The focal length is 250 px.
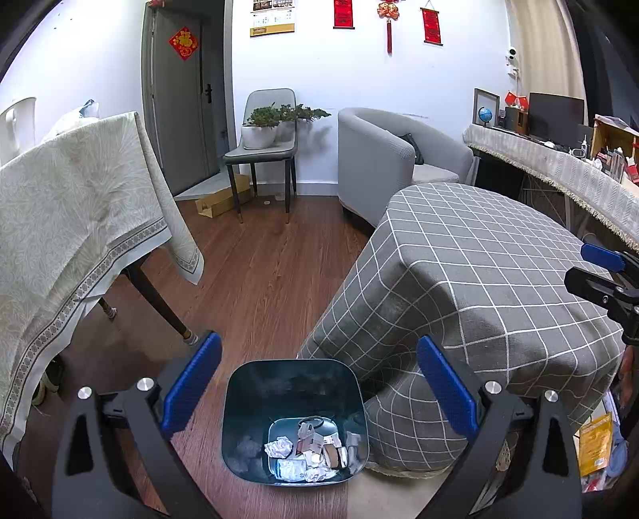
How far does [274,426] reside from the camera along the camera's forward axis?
530 millimetres

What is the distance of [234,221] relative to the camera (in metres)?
1.470

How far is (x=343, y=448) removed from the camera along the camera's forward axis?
0.430 meters

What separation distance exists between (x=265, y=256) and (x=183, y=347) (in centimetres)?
58.1

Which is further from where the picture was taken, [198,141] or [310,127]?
[198,141]

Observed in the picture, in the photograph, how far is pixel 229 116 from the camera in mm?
1481

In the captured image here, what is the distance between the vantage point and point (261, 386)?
1.477 feet

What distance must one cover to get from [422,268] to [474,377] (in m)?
0.170

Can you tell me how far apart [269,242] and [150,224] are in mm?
870

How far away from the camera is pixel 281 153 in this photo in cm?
120.9

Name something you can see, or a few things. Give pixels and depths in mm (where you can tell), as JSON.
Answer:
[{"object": "dark teal trash bin", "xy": [294, 416], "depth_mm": 551}, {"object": "beige cloth", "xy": [68, 223]}, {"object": "grey armchair", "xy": [395, 159], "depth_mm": 895}, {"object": "cardboard box", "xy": [223, 195], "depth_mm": 1589}, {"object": "long counter", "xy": [559, 175]}]

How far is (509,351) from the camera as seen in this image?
150mm

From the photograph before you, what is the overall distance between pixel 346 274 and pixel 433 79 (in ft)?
4.933

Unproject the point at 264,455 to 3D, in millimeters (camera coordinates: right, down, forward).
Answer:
(-127, 454, 443)

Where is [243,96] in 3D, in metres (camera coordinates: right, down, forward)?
(-0.523, -1.193, 1.388)

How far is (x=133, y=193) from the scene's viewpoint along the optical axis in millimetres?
349

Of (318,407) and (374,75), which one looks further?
(374,75)

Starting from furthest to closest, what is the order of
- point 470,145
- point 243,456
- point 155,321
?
1. point 470,145
2. point 155,321
3. point 243,456
